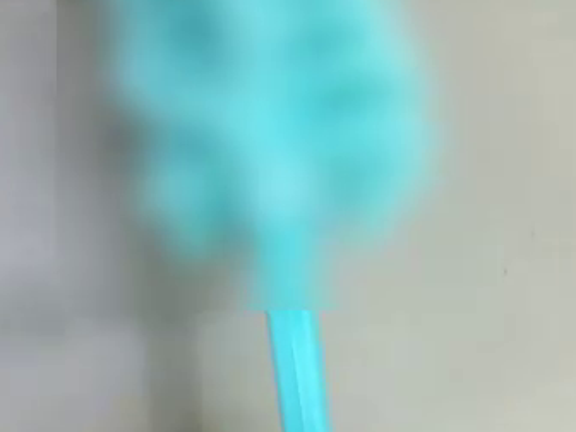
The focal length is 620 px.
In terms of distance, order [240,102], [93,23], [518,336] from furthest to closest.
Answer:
[518,336] → [93,23] → [240,102]

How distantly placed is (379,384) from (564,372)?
0.12 meters

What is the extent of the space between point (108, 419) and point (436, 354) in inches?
5.46

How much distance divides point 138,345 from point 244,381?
42 millimetres

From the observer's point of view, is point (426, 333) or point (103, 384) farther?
point (426, 333)

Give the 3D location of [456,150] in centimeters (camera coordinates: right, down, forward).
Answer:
(7.6, -3.1, 27.3)

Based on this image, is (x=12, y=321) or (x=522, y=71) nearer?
(x=12, y=321)

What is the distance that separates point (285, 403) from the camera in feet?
0.38

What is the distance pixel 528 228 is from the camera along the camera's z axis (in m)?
0.29

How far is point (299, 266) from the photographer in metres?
0.12

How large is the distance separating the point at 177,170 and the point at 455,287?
0.576 feet

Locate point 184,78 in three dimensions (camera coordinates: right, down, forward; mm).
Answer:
(-19, -26, 115)

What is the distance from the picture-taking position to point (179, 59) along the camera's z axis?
0.12m

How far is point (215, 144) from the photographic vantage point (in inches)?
4.57

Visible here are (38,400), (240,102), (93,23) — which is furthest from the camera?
(93,23)

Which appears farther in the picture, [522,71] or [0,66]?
[522,71]

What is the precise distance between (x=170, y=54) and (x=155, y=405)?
13.6 centimetres

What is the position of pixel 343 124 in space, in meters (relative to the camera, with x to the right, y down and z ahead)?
(0.011, -0.018, 0.117)

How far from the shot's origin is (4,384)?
0.19 m

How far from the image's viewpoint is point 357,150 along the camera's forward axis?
11.8 cm

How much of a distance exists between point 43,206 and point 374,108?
0.13m

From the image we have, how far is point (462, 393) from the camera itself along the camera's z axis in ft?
0.86

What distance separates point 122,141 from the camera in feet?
0.70
